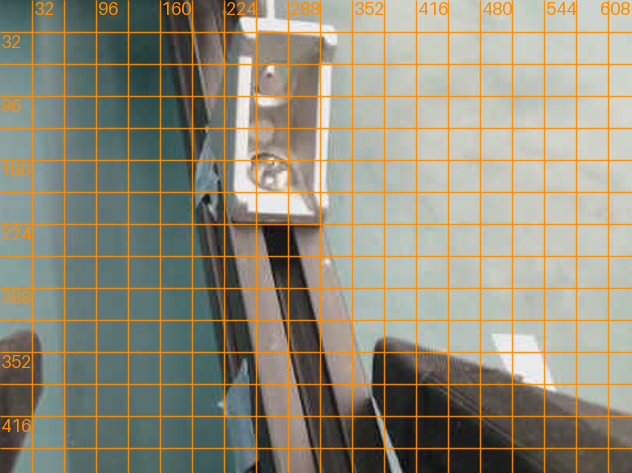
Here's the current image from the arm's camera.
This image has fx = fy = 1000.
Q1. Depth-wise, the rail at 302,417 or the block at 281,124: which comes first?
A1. The rail

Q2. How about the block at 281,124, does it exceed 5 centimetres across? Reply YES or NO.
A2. NO

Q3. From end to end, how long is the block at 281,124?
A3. 4 centimetres

